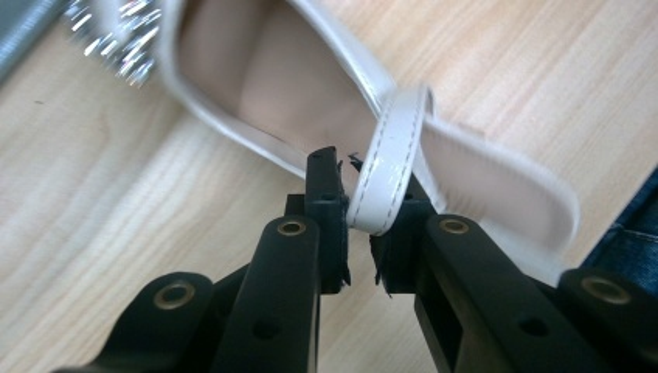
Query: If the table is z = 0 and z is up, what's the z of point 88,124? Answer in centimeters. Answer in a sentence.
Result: It's 0 centimeters up.
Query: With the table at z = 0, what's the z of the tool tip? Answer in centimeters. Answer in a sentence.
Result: The drop is 8 centimeters.
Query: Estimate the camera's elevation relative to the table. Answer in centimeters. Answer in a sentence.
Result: It's 18 centimeters up.
